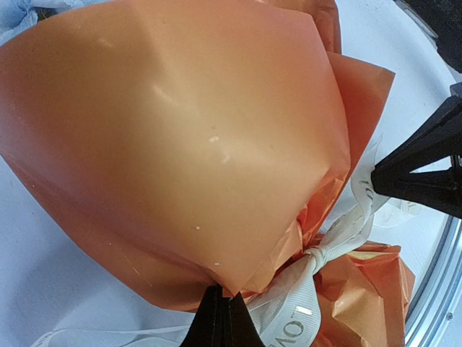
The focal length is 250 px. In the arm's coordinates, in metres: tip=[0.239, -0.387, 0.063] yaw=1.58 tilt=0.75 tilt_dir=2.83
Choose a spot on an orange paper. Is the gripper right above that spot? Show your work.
Orange paper: pixel (175, 129)
Where the gripper would land: (199, 271)
Gap right in the image: about -0.025 m
Gap up in the image: about 0.049 m
Image right, in the arm's axes = (cos(yaw), sin(yaw)) = (cos(1.58), sin(1.58)) = (-0.009, 1.000)
Image up, in the arm's axes = (-sin(yaw), cos(yaw)) = (-1.000, -0.009)
Move = gap right * image right + gap up * image up = -0.025 * (-0.009, 1.000) + 0.049 * (-1.000, -0.009) = (-0.049, -0.025) m
Target = tip + move = (0.239, -0.387) + (-0.049, -0.025) = (0.190, -0.412) m
Distance to move = sqrt((-0.049)^2 + (-0.025)^2) = 0.055 m
Lined up (within 0.02 m)? 0.055 >= 0.02, so no
